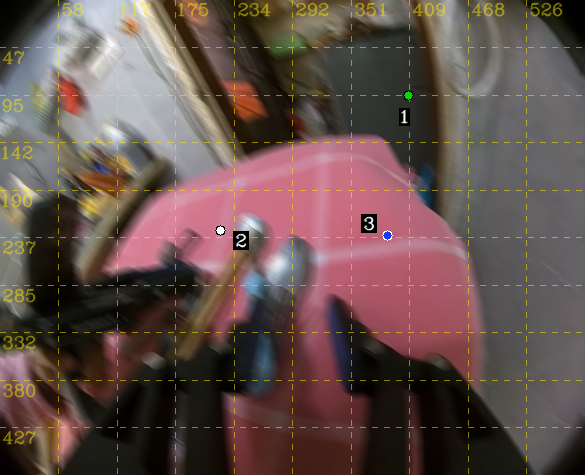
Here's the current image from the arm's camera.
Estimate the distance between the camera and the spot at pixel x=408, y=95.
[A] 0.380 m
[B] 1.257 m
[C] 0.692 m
C
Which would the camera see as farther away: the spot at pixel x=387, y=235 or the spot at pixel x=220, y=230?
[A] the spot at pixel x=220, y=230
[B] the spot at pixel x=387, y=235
A
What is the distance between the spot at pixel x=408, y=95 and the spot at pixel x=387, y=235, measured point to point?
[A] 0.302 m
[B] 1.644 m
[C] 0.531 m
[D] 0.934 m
D
